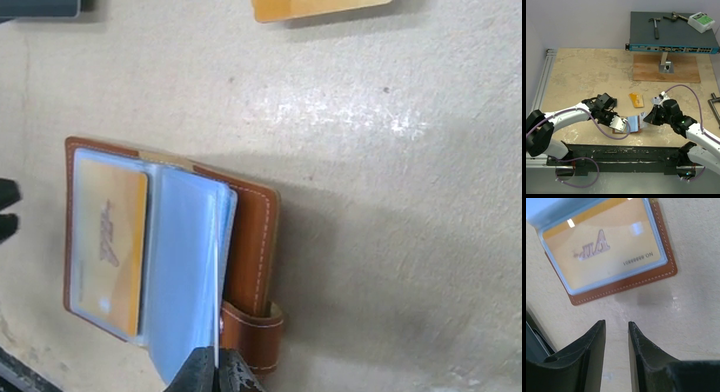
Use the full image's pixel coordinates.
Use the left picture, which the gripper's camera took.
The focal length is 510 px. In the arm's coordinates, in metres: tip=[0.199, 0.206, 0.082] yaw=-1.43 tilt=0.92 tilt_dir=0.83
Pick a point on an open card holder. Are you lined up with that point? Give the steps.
Open card holder: pixel (252, 235)
Spot straight below the gripper: (337, 317)
Offset right in the image ≈ -0.019 m
Offset up in the image ≈ 0.033 m
Image right, in the arm's axes = (cos(yaw), sin(yaw)) = (cos(-1.43), sin(-1.43)) = (0.140, -0.990)
Image up, in the arm's axes = (-sin(yaw), cos(yaw)) = (0.990, 0.140)
Move = offset right · image right + offset up · image up = -0.019 · (0.140, -0.990) + 0.033 · (0.990, 0.140) = (0.030, 0.023) m
Target = tip + move = (0.199, 0.206) + (0.030, 0.023) = (0.229, 0.229) m
Length of the move = √(0.030² + 0.023²) = 0.038 m
Lined up (within 0.02 m)? 0.038 ≥ 0.02, so no
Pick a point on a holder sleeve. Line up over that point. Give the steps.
Holder sleeve: pixel (186, 266)
Spot straight below the gripper: (337, 317)
Offset right in the image ≈ -0.053 m
Offset up in the image ≈ 0.019 m
Image right, in the arm's axes = (cos(yaw), sin(yaw)) = (cos(-1.43), sin(-1.43)) = (0.140, -0.990)
Image up, in the arm's axes = (-sin(yaw), cos(yaw)) = (0.990, 0.140)
Move = offset right · image right + offset up · image up = -0.053 · (0.140, -0.990) + 0.019 · (0.990, 0.140) = (0.011, 0.055) m
Target = tip + move = (0.199, 0.206) + (0.011, 0.055) = (0.210, 0.261) m
Length of the move = √(0.011² + 0.055²) = 0.056 m
Lined up to begin with (within 0.02 m)? 0.056 ≥ 0.02, so no
